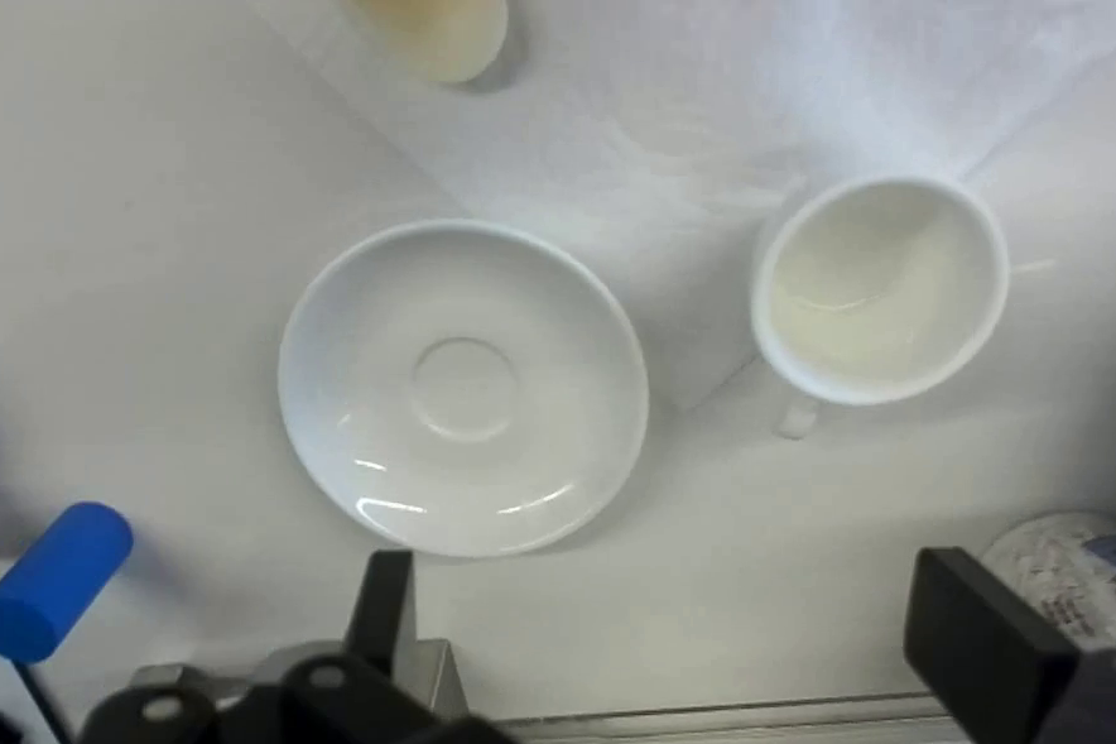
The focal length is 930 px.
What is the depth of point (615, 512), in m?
0.342
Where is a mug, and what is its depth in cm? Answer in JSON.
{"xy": [881, 292], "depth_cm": 29.2}
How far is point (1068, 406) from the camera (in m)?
0.307
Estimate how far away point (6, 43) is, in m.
0.276
